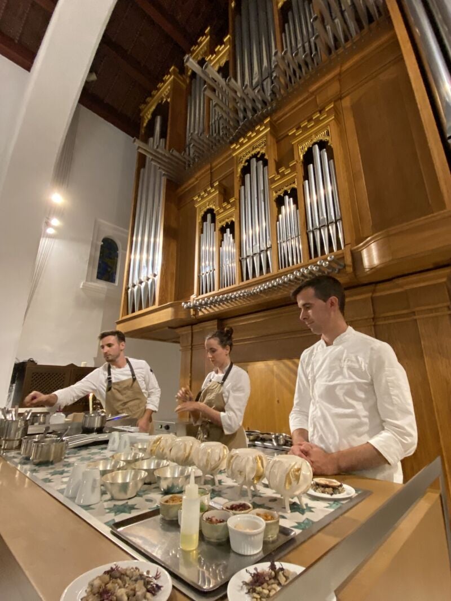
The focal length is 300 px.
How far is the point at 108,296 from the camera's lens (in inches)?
258

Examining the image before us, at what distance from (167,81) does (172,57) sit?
1.08 metres

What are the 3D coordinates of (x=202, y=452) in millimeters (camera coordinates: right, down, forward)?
(-87, 568, 1116)

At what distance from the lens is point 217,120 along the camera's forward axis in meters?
4.81

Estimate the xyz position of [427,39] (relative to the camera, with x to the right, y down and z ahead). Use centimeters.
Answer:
(179, -232, 266)

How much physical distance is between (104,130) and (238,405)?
7.81 metres

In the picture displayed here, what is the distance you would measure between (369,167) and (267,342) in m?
2.12

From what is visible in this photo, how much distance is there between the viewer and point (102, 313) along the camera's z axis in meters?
6.36

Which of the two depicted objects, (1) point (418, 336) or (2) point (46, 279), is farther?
(2) point (46, 279)

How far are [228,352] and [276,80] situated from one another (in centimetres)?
358

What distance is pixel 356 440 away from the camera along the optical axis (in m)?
1.48

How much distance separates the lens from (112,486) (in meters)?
1.02

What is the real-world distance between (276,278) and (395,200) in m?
1.27

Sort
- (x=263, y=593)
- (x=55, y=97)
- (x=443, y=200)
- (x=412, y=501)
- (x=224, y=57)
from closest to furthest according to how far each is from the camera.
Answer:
(x=263, y=593)
(x=412, y=501)
(x=443, y=200)
(x=55, y=97)
(x=224, y=57)

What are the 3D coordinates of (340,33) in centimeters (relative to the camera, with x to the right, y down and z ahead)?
(127, -296, 331)

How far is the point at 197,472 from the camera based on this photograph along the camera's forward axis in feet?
4.01

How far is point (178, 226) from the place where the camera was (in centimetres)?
509

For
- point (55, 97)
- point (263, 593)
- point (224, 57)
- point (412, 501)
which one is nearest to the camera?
point (263, 593)

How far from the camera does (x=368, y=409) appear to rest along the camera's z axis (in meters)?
1.52

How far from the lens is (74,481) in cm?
104

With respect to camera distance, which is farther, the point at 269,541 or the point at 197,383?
the point at 197,383

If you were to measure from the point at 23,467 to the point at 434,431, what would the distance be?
270 cm
